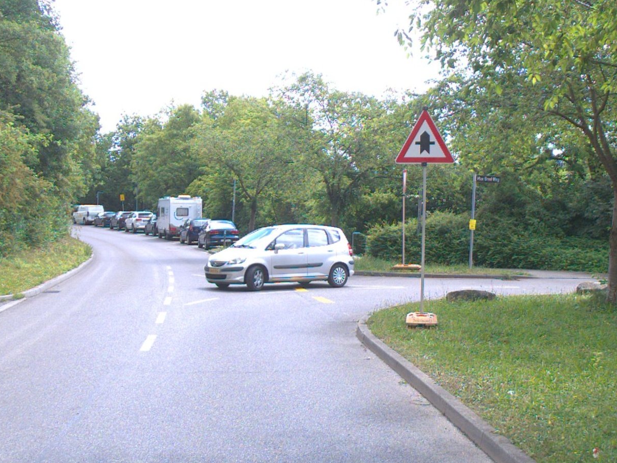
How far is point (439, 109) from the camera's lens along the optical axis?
12238 millimetres

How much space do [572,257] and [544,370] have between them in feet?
64.5

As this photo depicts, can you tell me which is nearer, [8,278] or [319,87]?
[8,278]

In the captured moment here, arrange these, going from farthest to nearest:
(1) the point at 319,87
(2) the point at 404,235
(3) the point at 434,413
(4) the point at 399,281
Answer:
(2) the point at 404,235 → (1) the point at 319,87 → (4) the point at 399,281 → (3) the point at 434,413

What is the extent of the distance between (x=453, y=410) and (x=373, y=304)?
922 cm

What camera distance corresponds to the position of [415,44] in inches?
291

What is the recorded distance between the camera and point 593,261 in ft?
86.2

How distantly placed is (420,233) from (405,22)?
2337cm

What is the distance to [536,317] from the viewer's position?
1272 centimetres

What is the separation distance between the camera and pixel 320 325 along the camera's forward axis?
497 inches

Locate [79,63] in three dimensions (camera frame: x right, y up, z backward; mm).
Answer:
(-8646, 6045, -30954)

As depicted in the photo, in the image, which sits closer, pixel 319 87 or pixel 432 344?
pixel 432 344

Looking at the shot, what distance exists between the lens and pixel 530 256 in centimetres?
2737

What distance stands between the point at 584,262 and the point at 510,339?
1687cm

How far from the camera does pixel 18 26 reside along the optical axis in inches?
939

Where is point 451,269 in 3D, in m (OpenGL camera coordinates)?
(4.34, -1.08, -25.09)

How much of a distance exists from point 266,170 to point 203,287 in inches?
325

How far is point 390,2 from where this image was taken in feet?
24.4

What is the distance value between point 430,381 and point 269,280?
39.9 feet

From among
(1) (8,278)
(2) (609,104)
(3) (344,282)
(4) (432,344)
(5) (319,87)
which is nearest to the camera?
(4) (432,344)

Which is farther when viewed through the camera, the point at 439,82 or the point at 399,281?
the point at 399,281

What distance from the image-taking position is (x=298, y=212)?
1735 inches

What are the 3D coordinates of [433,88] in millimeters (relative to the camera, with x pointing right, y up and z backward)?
(1990, 2176, -13183)
